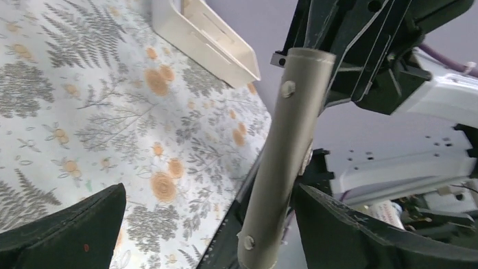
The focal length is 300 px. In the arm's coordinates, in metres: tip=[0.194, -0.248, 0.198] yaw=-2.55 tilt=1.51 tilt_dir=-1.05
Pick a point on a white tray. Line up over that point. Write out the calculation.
White tray: at (186, 22)
Spot straight below the gripper: (211, 192)
Offset right in the image: about 0.077 m (measured parallel to the ground, though from here the point appears left of the landing spot)
Offset up in the image: about 0.391 m
Image right, in the arm's axes = (cos(yaw), sin(yaw)) = (cos(-2.55), sin(-2.55)) = (-0.830, -0.558)
Image up, in the arm's axes = (-sin(yaw), cos(yaw)) = (0.558, -0.830)
Move = offset right * image right + offset up * image up = 0.077 * (-0.830, -0.558) + 0.391 * (0.558, -0.830) = (0.154, -0.367) m
Goal = tip + move = (0.194, -0.248) + (0.154, -0.367) = (0.348, -0.615) m
Length of the move = sqrt(0.154^2 + (-0.367)^2) = 0.398 m
Lined up already (within 0.02 m)? 0.398 >= 0.02, so no
